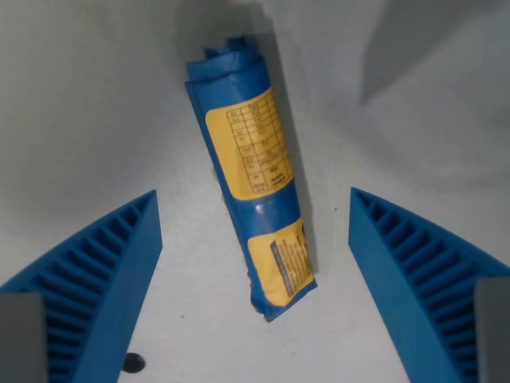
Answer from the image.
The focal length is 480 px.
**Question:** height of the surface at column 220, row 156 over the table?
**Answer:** About 23 mm

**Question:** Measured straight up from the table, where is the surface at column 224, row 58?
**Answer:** About 27 mm

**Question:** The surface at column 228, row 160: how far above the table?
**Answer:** About 25 mm

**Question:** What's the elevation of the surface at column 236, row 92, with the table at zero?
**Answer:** About 28 mm

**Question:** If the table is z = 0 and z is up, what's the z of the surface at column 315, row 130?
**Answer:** About 0 mm

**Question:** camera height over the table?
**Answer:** About 242 mm

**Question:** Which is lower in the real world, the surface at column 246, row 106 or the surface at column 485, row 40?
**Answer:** The surface at column 485, row 40

